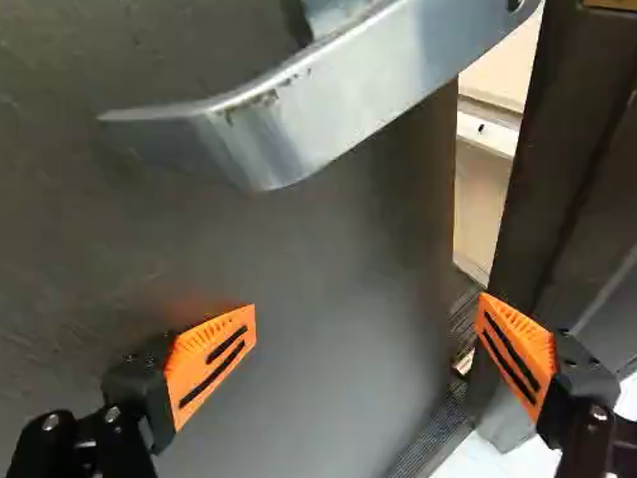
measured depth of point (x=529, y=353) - 11.8 centimeters
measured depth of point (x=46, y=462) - 9.6 centimeters
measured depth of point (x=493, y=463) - 73.0 centimeters
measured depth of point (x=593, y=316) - 21.4 centimeters
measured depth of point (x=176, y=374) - 12.7 centimeters
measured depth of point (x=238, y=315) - 16.9 centimeters
